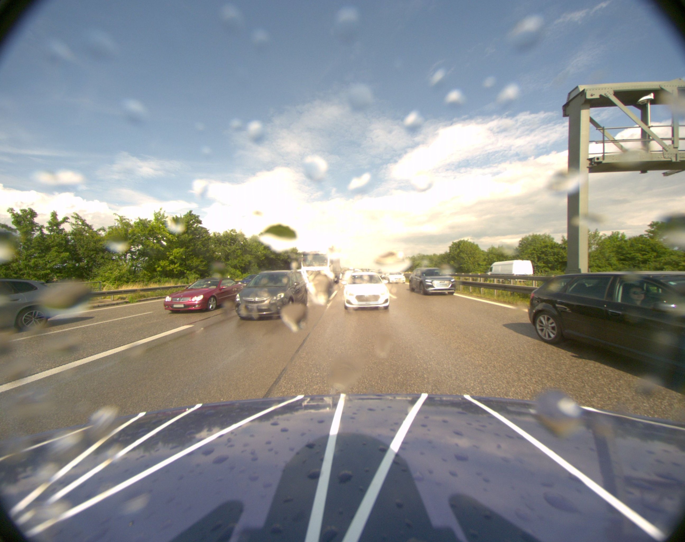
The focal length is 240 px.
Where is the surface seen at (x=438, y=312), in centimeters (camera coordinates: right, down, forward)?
(354, 147, 904)

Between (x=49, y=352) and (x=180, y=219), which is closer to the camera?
(x=49, y=352)

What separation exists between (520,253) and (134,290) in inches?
2447

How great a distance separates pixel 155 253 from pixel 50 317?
1734cm

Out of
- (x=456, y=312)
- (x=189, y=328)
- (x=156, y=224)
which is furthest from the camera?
(x=156, y=224)

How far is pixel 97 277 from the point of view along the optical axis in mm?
20690

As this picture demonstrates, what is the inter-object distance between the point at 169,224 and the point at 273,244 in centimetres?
2334

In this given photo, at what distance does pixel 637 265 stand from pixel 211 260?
177 ft

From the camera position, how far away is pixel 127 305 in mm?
13930

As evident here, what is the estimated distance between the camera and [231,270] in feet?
125

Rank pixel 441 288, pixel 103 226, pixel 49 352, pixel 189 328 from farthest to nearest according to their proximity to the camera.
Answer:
pixel 103 226
pixel 441 288
pixel 189 328
pixel 49 352

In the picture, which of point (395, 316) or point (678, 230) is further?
point (678, 230)

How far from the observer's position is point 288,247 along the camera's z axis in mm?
63614

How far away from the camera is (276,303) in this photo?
779cm

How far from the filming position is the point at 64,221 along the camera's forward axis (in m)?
18.5

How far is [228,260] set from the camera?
4004 centimetres

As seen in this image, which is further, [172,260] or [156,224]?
[172,260]

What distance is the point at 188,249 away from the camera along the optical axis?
27042mm

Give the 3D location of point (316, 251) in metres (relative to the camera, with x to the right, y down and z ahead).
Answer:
(-2.35, -1.89, 20.53)

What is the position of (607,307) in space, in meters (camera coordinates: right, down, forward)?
(4.31, 0.56, 3.93)

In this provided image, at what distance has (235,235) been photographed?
42.3 m

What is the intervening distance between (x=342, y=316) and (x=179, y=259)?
78.7 ft

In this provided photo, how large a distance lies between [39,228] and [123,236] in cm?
454
